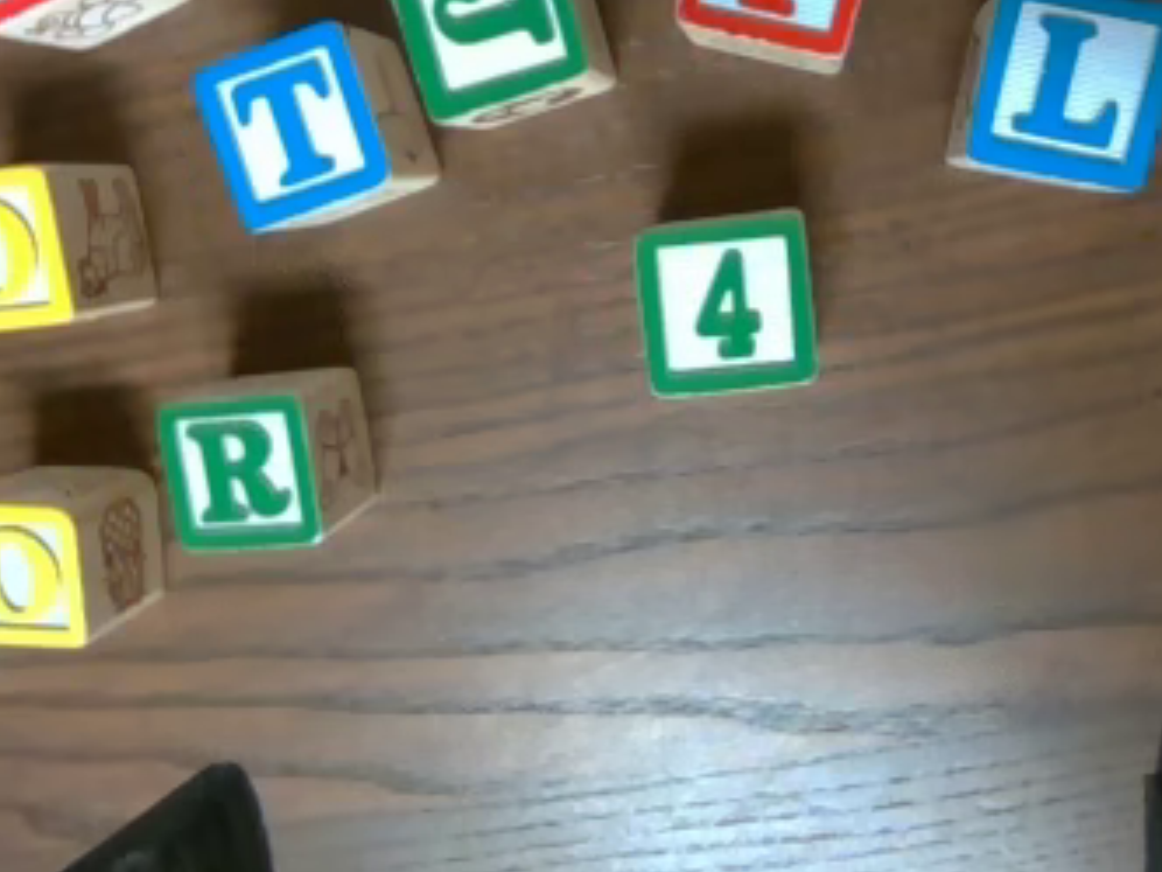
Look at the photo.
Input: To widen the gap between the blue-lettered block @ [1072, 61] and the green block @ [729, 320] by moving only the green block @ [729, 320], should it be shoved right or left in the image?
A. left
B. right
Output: A. left
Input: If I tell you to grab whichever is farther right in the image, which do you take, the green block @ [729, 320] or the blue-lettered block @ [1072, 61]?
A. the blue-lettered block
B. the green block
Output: A. the blue-lettered block
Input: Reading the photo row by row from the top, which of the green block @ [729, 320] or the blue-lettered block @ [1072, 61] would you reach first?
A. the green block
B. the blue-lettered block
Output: B. the blue-lettered block
